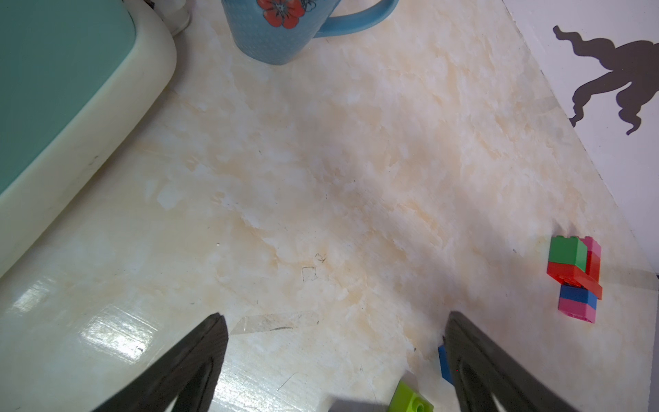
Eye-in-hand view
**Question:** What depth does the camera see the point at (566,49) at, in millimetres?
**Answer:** 391

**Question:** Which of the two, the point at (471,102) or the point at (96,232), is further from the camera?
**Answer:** point at (471,102)

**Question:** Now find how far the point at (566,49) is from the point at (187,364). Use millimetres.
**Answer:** 616

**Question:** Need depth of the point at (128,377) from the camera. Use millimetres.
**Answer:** 143

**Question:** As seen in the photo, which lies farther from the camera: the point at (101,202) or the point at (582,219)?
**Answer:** point at (582,219)

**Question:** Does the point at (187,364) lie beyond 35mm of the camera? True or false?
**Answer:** True

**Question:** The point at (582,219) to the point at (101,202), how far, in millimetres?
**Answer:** 663

